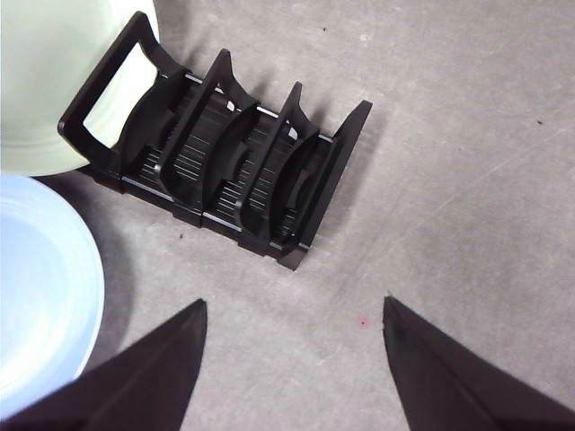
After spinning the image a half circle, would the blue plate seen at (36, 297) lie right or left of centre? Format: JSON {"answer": "right"}
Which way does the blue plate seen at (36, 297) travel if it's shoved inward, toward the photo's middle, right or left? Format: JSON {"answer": "right"}
